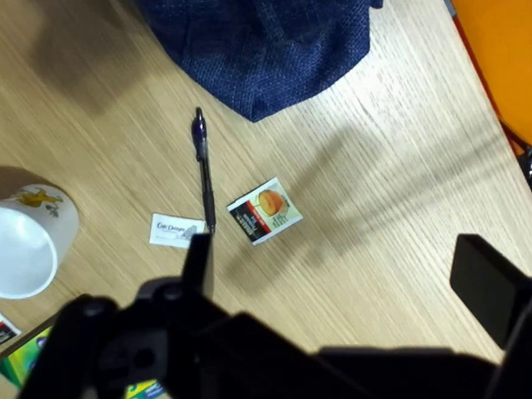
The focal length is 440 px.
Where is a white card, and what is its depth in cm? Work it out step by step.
Location: (174, 230)
Opposite edges: (174, 247), (179, 217)
Size in pixels = sqrt((179 - 174)^2 + (247 - 217)^2) = 30 px
Actual size: about 3.6 cm
Depth = focal length * actual size / size in pixels = 440 * 3.6 / 30 = 52.8 cm
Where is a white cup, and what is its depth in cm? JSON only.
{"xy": [7, 250], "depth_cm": 45.7}
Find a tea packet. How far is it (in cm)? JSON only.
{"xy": [266, 211], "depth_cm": 48.4}
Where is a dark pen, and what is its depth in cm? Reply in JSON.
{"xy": [203, 168], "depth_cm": 46.4}
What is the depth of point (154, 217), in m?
0.489
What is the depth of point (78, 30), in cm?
41.9
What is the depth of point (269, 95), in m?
0.437
